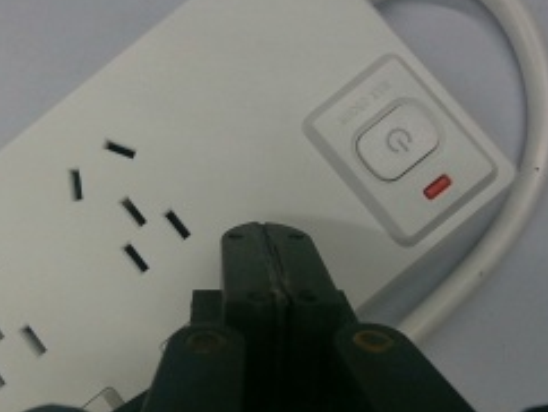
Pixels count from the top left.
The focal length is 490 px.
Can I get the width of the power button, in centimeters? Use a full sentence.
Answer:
A grasp on the power button requires a jaw opening of about 1.8 cm.
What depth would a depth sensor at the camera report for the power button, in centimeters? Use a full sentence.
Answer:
The camera is separated from the power button by 11.3 cm.
